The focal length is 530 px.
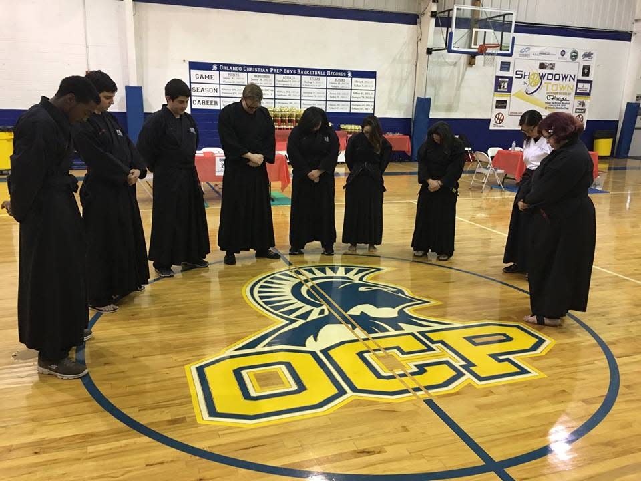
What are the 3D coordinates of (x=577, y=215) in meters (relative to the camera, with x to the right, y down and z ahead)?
(1.78, -0.17, 3.66)

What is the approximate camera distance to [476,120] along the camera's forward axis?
46.8 ft

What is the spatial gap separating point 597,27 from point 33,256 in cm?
1622

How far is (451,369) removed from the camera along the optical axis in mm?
3252

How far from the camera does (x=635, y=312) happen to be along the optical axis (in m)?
4.27

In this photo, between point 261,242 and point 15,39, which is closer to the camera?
point 261,242

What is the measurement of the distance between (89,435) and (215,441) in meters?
0.60

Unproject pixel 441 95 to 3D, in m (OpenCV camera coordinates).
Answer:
(3.15, -3.76, 13.75)

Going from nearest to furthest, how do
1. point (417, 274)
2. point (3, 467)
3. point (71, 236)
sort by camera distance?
point (3, 467), point (71, 236), point (417, 274)

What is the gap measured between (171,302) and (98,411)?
153 cm

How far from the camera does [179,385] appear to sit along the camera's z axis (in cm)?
297

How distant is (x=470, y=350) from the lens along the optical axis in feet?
11.5

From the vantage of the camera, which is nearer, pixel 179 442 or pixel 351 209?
pixel 179 442

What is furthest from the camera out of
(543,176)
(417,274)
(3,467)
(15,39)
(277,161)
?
(15,39)

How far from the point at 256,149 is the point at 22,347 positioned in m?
2.56

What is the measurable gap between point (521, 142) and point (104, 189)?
13.4m

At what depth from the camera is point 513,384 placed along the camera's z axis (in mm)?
3102

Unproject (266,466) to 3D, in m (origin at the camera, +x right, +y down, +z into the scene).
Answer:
(-0.24, 0.99, 2.33)

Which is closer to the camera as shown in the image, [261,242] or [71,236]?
[71,236]

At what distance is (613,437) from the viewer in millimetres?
2605

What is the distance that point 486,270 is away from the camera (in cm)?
524

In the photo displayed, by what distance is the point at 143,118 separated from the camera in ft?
37.0

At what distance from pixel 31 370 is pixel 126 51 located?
9.51 m
